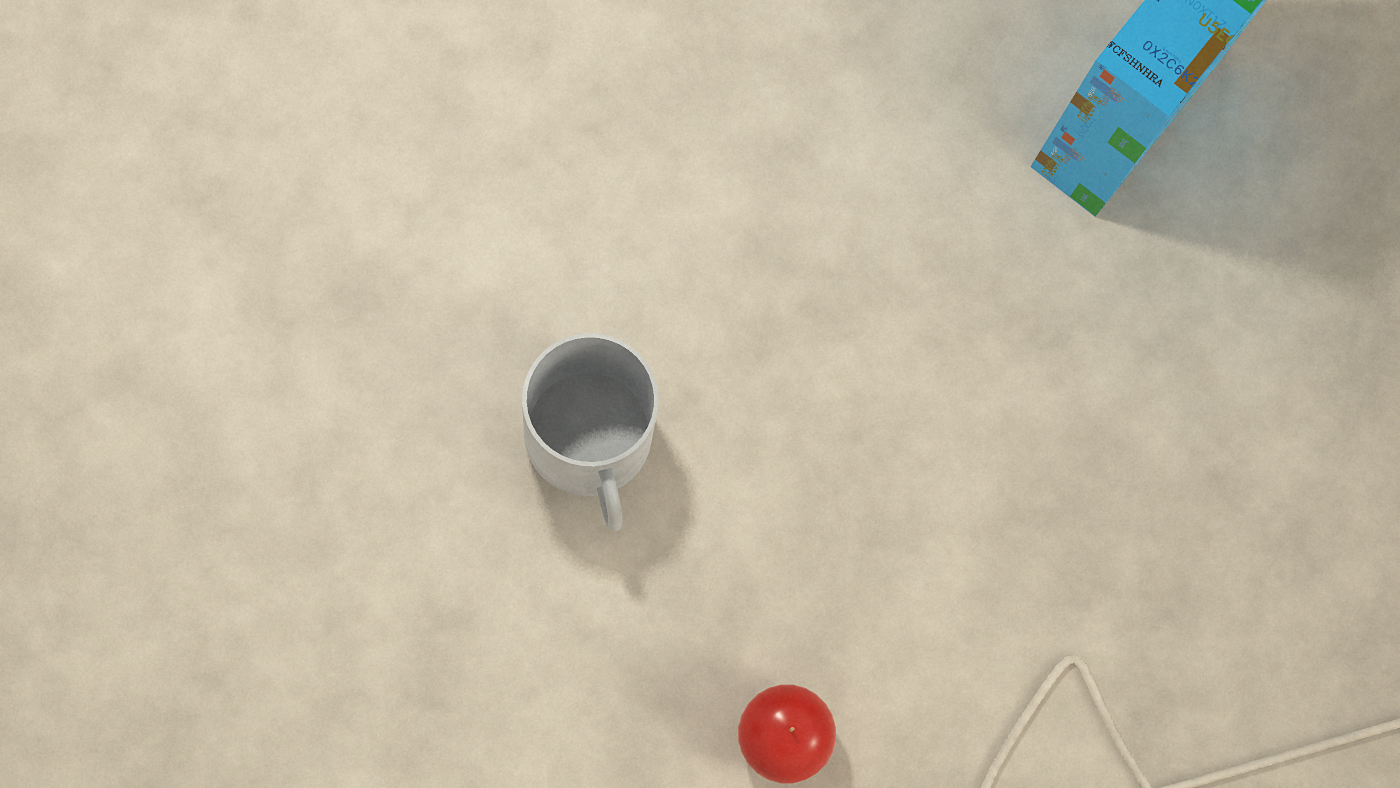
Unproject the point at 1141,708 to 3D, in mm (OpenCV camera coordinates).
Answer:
(313, 223, 1784)

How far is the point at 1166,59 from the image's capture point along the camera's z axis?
1643 millimetres

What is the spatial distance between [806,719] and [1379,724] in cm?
41.8

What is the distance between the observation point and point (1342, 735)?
5.853 ft

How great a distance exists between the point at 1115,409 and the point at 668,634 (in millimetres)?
365

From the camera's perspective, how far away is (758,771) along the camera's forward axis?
5.649 feet

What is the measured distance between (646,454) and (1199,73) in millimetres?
461

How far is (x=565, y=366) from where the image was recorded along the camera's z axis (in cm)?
177.2

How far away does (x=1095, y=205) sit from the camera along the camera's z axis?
6.041ft

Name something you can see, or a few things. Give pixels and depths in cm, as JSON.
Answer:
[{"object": "box", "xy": [1137, 93], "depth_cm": 164.0}]

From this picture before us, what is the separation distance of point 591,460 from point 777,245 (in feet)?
0.692

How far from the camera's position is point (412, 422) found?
1798 mm

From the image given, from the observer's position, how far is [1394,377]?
1847 mm

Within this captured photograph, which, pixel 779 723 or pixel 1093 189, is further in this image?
pixel 1093 189

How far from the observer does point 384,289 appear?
71.57 inches

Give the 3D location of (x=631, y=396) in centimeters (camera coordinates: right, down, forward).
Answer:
(-4.9, 0.2, 180.7)

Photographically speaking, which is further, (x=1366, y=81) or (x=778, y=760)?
(x=1366, y=81)
